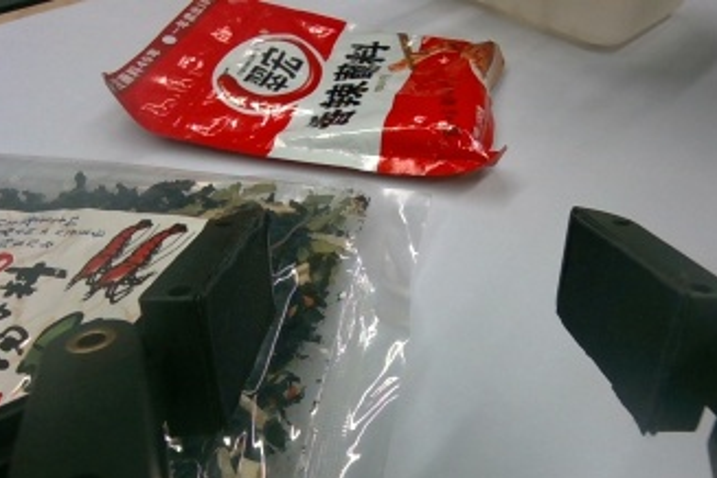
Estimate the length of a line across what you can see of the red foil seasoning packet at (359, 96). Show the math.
Actual size ~ 21.0 cm
Edges: (136, 56), (492, 120)
Size in pixels = sqrt((492 - 136)**2 + (120 - 56)**2) = 362 px
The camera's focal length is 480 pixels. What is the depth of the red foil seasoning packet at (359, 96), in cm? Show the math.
Distance from the camera = focal length * actual size / size in pixels = 480 * 21.0 / 362 = 27.8 cm
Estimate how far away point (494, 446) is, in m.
0.159
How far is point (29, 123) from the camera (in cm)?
26.8
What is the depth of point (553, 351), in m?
0.183
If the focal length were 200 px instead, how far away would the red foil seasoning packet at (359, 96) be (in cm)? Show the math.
Distance from the camera = focal length * actual size / size in pixels = 200 * 21.0 / 362 = 11.6 cm
